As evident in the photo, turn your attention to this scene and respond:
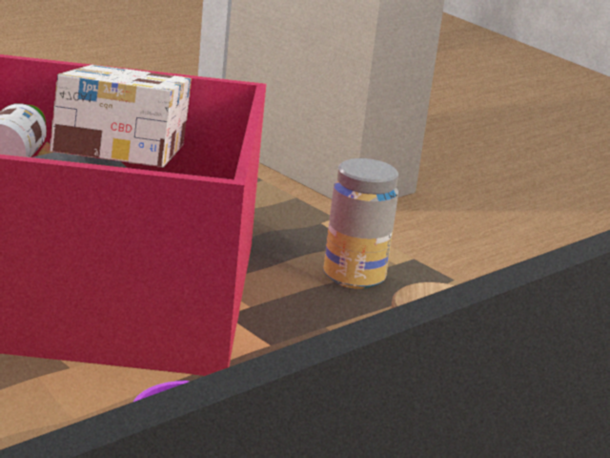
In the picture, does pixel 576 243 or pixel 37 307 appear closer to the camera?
pixel 576 243

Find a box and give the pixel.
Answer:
(120, 114)

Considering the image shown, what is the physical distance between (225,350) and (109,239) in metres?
0.130

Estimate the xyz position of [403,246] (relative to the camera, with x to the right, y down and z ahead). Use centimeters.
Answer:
(23.1, 4.1, 286.5)

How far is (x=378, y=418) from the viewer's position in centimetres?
62.4

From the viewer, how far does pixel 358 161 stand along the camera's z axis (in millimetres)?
1161

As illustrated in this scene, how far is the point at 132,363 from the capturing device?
995 mm

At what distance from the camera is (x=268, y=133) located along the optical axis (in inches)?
126.09

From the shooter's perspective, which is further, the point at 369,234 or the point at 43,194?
the point at 369,234

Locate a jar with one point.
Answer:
(361,223)

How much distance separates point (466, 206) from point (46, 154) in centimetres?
215.1

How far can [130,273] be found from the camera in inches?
37.87

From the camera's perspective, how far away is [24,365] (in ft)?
3.223

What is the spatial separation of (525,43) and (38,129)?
383.3 centimetres

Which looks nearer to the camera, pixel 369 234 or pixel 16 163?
pixel 16 163

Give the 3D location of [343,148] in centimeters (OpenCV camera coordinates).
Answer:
(9.5, -19.7, 300.4)

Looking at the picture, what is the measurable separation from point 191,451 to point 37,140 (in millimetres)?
597

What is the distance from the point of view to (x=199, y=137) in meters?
1.182

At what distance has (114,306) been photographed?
97.4 cm
